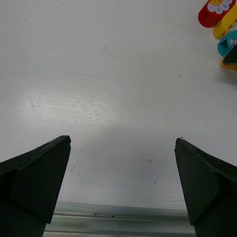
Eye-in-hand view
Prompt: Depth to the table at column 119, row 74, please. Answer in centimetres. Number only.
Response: 34.0

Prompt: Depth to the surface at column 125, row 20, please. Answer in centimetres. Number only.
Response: 34.5

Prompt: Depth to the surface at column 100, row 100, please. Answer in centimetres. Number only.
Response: 33.6

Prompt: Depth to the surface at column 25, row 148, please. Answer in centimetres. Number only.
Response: 32.6

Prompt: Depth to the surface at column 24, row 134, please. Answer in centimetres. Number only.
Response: 32.7

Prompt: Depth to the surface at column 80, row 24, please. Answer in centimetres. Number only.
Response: 34.0

